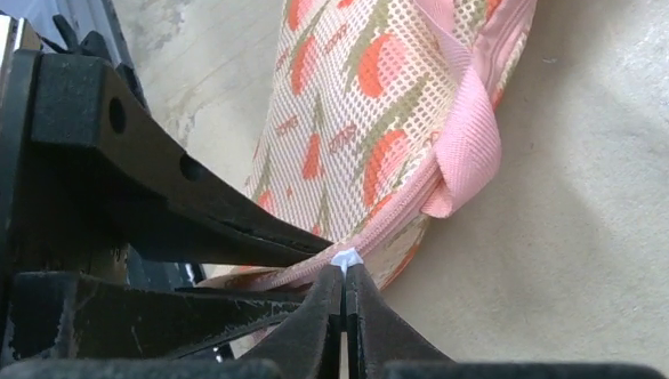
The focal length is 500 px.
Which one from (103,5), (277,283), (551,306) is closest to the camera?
(277,283)

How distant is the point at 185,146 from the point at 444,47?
245 millimetres

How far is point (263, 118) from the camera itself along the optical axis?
13.39 inches

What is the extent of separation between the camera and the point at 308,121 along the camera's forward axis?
9.45 inches

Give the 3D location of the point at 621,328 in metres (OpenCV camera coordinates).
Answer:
(0.111, 0.054, 0.183)

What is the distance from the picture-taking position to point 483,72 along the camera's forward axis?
18.0cm

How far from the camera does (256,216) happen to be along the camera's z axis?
160 mm

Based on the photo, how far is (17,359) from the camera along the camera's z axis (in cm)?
8.7

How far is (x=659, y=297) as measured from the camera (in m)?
0.18

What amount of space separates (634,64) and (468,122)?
10.2 cm

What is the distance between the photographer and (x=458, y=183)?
161mm

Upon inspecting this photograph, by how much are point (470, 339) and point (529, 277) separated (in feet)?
0.12

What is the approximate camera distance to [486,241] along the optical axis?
224mm

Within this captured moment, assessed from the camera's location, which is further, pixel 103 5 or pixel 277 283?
pixel 103 5

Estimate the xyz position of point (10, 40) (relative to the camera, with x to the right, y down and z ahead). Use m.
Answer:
(-0.068, -0.031, 0.106)

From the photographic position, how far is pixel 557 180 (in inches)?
8.42

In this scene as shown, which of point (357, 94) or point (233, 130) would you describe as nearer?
point (357, 94)

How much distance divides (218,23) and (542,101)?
0.27m

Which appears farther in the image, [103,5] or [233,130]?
[103,5]

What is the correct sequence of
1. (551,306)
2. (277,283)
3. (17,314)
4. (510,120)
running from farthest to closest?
(510,120)
(551,306)
(277,283)
(17,314)

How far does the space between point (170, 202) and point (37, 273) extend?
42 mm

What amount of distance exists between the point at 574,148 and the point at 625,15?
0.06 meters

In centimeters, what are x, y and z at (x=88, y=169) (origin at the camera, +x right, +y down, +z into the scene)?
(-5.4, -0.4, 11.1)
